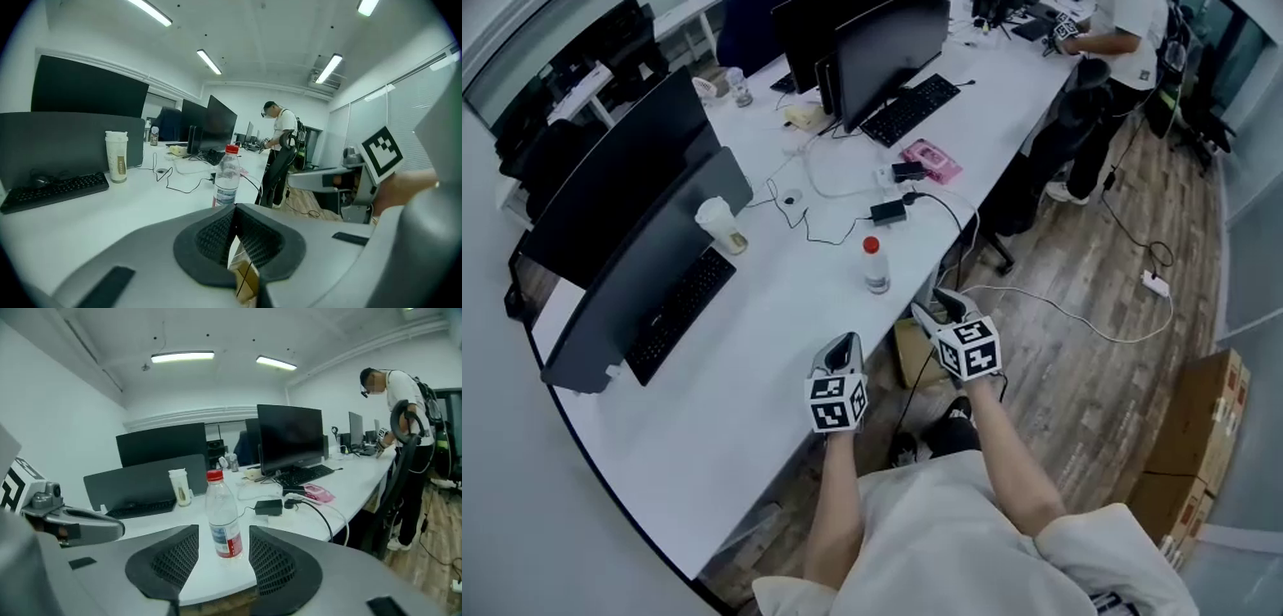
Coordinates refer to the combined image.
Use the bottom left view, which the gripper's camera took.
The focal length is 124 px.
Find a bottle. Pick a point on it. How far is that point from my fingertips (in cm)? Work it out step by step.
Where the fingertips would meet: pixel (219, 523), depth ≈ 10.7 cm
Bottle: pixel (222, 525), depth ≈ 22.4 cm
Ahead = object depth − fingertip depth = 22.4 − 10.7 = 11.7 cm
Right of the fingertips ≈ -0.2 cm
Down from the fingertips ≈ 6.4 cm
Straight-line distance = √(ahead² + right² + down²) = √(11.7² + (-0.2)² + 6.4²) = 13.3 cm
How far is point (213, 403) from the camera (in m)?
3.11
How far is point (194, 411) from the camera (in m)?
2.90
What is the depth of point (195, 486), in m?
0.72
